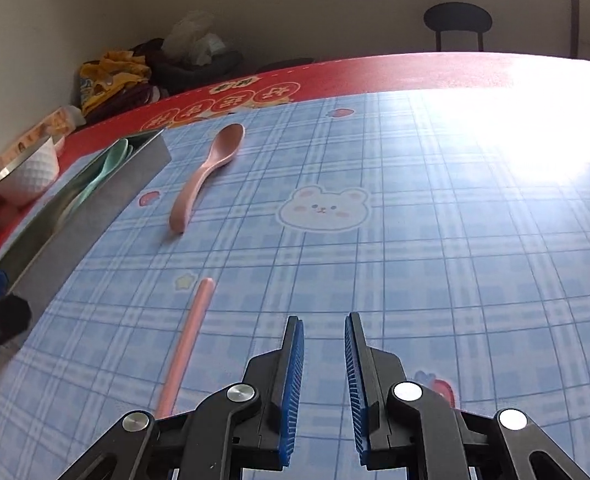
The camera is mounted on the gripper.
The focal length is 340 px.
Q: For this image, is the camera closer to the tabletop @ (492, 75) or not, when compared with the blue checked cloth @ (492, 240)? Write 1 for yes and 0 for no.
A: 0
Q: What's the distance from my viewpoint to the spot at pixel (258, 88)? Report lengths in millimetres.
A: 513
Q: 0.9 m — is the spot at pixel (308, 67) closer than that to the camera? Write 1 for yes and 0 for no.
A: 1
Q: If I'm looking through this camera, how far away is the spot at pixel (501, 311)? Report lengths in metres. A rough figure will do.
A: 0.14
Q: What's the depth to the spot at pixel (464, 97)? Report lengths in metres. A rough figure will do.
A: 0.33
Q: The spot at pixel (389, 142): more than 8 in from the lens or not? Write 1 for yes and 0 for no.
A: 1
